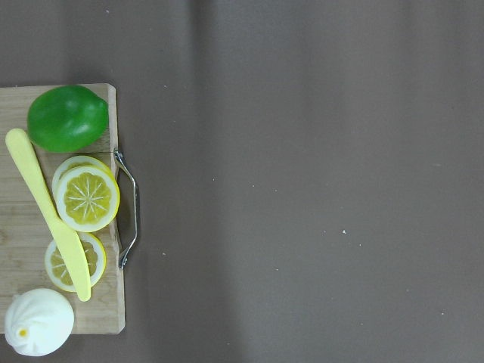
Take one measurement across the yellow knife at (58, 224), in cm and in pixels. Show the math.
Physical size: about 16.8 cm
Opposite edges: (13, 129), (91, 292)
Apparent size = sqrt((91 - 13)^2 + (292 - 129)^2) = 181 px
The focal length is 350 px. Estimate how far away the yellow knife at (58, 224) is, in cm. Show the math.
Distance = focal length * physical size / apparent size = 350 * 16.8 / 181 = 32.5 cm
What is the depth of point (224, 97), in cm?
33.8
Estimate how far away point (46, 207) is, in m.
0.323
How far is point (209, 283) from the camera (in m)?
0.345
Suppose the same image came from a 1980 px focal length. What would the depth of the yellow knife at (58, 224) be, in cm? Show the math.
Distance = focal length * physical size / apparent size = 1980 * 16.8 / 181 = 183.8 cm
